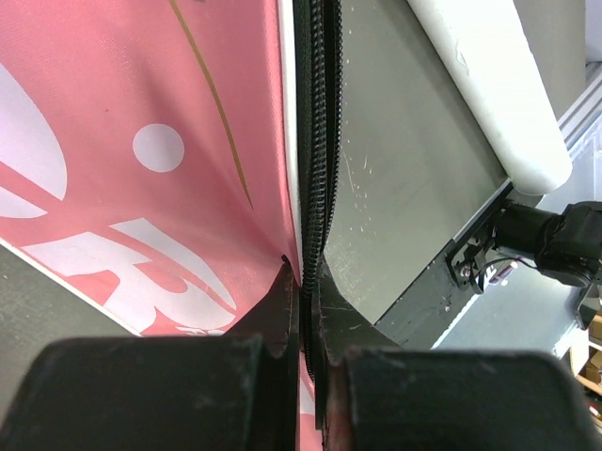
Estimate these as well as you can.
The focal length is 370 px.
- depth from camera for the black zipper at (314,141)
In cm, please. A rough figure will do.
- about 9 centimeters
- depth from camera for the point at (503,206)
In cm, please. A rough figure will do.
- about 47 centimeters
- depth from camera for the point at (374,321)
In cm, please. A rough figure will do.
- about 41 centimeters
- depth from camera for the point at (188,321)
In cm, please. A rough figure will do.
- about 26 centimeters
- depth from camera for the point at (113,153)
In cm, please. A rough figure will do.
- about 21 centimeters
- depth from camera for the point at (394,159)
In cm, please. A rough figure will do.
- about 35 centimeters
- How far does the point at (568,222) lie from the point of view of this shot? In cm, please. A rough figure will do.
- about 39 centimeters
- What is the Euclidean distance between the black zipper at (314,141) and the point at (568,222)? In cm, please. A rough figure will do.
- about 42 centimeters
